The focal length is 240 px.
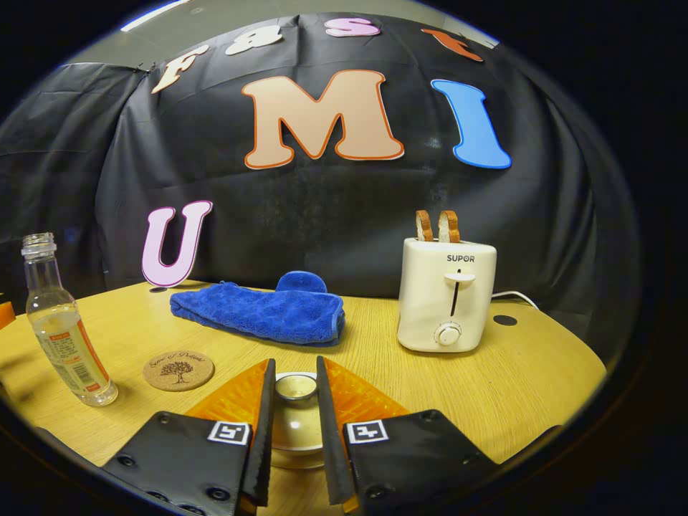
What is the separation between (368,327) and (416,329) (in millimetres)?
121

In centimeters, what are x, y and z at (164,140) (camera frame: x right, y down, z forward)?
(-62.7, -51.6, 54.3)

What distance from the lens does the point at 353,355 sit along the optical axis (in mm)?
297

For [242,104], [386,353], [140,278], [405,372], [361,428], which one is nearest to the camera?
[361,428]

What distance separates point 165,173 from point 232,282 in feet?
1.717

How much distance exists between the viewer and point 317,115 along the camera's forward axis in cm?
45.8

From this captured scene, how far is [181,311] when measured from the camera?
0.358 metres

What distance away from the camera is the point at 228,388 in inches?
3.72

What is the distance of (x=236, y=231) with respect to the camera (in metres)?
0.595

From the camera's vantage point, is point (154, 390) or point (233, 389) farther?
point (154, 390)

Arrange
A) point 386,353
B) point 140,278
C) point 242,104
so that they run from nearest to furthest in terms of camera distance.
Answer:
point 386,353 → point 242,104 → point 140,278

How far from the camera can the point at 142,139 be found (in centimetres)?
53.7

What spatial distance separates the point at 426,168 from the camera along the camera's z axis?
49.6cm

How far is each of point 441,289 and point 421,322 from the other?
0.059 m

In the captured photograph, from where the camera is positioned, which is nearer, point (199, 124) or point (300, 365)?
point (300, 365)

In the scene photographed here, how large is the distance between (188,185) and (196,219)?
14.5 centimetres

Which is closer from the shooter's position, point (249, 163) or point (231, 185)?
point (249, 163)

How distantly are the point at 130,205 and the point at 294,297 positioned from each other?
0.811 meters

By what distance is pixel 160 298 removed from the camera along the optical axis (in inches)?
17.64

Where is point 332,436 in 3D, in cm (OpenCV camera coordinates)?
(0.0, 7.8, 6.4)

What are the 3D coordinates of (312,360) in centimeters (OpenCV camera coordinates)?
(-3.7, 15.5, 27.7)

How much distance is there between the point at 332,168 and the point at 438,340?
0.461 meters

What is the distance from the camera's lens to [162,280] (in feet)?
1.774
